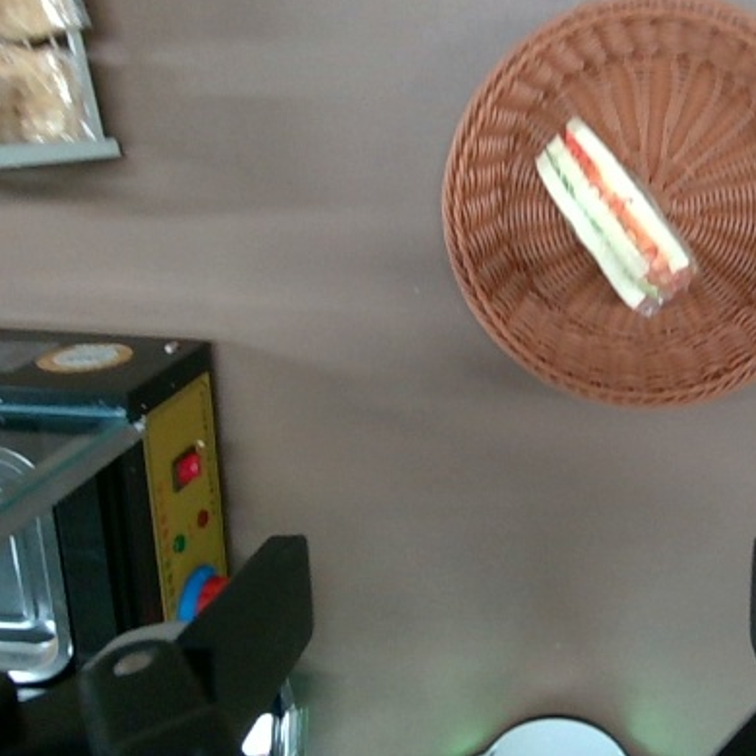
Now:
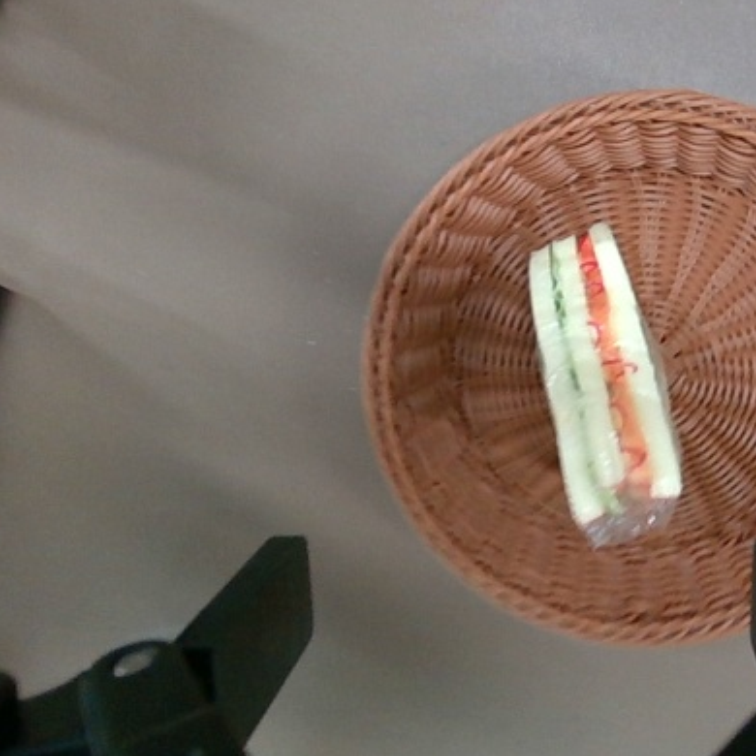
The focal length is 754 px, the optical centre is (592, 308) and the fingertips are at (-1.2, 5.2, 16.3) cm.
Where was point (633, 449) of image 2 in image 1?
[648, 249]
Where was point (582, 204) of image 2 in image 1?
[555, 111]
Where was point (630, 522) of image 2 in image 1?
[664, 293]
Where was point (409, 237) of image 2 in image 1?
[451, 182]
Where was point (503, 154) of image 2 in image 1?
[486, 100]
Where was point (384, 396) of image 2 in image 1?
[481, 296]
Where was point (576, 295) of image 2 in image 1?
[575, 172]
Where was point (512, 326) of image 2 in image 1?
[545, 218]
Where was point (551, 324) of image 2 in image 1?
[566, 198]
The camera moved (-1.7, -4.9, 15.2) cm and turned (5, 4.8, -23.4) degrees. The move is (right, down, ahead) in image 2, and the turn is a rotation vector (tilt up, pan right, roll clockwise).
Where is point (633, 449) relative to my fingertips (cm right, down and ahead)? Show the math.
In image 1: (648, 249)
Lens distortion: small
Without the rotation = (648, 249) rotated by (-5, -4.8, 23.4) degrees = (592, 327)
Parallax in y = 327 - 449 = -122 px
Pixels from centre = 327 - 308 = 19 px
Depth = (focal length * move down - pixels from centre * move ahead) / parallax = (754 * (-4.9) - 19 * 15.2) / (-122) = (-3694.6 - 288.8) / (-122) = -3983.4 / (-122) = 32.7 cm
Right of the camera = (x - centre x) * depth / focal length = (633 - 592) * 32.7 / 754 = 1.8 cm
Down from the camera = (y - centre y) * depth / focal length = (449 - 308) * 32.7 / 754 = 6.1 cm
Offset = (right, down, depth) - fingertips = (1.8, 6.1, 32.7) - (-1.2, 5.2, 16.3) = (3.0, 0.9, 16.4) cm
Is that point where the fingertips would close? no
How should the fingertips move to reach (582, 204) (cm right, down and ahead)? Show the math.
In image 1: (555, 111)
Lens distortion: small
Without the rotation = (555, 111) rotated by (-5, -4.8, 23.4) degrees = (561, 167)
Parallax in y = 167 - 204 = -37 px
Pixels from centre = 167 - 308 = -141 px
Depth = (focal length * move down - pixels from centre * move ahead) / parallax = (754 * (-4.9) - (-141) * 15.2) / (-37) = (-3694.6 - (-2143.2)) / (-37) = -1551.4 / (-37) = 41.9 cm
Right of the camera = (x - centre x) * depth / focal length = (582 - 592) * 41.9 / 754 = -0.6 cm
Down from the camera = (y - centre y) * depth / focal length = (204 - 308) * 41.9 / 754 = -5.8 cm
Offset = (right, down, depth) - fingertips = (-0.6, -5.8, 41.9) - (-1.2, 5.2, 16.3) = (0.6, -11.0, 25.6) cm
Is that point where the fingertips would close? no
